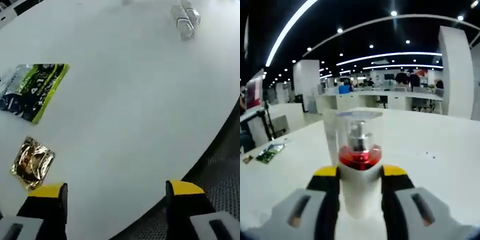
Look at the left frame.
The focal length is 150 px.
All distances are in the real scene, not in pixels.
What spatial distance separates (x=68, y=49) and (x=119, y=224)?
0.305m

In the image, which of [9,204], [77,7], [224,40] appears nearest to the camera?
[9,204]

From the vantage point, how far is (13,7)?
48.10 inches

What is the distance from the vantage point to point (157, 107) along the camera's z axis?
17.8 centimetres

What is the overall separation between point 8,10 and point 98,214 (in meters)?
2.465

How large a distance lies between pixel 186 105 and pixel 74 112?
0.479 ft

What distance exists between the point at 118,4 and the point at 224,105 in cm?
41.2

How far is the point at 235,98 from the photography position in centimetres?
16.7

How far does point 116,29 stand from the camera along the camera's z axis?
0.907ft

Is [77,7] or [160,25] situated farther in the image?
[77,7]

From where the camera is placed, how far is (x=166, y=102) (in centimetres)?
17.9

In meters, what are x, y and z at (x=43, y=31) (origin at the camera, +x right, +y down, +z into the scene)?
(-0.231, -0.268, 0.347)

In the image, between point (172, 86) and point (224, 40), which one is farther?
point (224, 40)

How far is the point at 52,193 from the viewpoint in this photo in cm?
8.8

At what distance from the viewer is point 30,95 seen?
0.218 m

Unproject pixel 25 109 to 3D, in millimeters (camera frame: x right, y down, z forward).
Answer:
(-153, -16, 207)

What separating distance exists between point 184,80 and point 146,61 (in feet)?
0.218

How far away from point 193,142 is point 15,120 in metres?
0.264

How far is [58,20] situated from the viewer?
369mm

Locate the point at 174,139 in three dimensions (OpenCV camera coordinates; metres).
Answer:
(0.060, 0.022, 0.157)

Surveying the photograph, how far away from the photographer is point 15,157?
0.172 metres

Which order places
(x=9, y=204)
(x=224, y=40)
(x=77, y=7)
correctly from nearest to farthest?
(x=9, y=204)
(x=224, y=40)
(x=77, y=7)

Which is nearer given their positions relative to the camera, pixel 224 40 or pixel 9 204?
pixel 9 204
